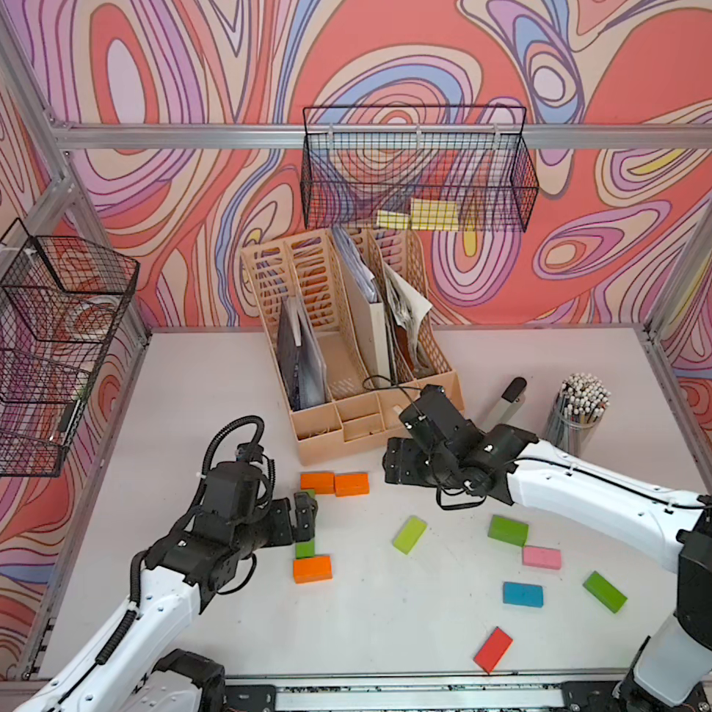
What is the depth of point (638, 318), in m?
1.269
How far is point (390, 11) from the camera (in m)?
0.805
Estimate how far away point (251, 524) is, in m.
0.698
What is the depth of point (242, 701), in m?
0.752
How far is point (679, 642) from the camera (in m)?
0.547
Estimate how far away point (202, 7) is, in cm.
79.2
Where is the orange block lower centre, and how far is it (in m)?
(315, 569), 0.890 m
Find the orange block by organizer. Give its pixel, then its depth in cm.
(322, 482), 96.3 cm
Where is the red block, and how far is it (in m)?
(495, 645), 0.803 m
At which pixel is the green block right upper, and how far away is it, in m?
(503, 528), 0.905 m
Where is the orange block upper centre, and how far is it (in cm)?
(351, 484), 96.8 cm
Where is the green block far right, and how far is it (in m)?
(595, 583), 0.863 m
